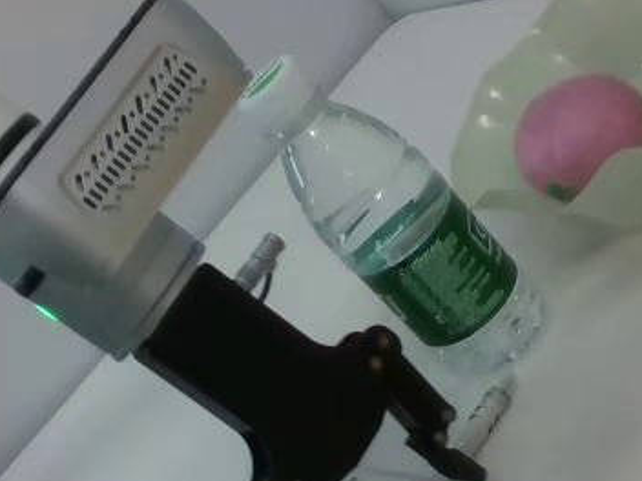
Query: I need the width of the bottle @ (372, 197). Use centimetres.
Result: 5.9
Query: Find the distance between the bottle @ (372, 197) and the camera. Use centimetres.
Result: 48.9
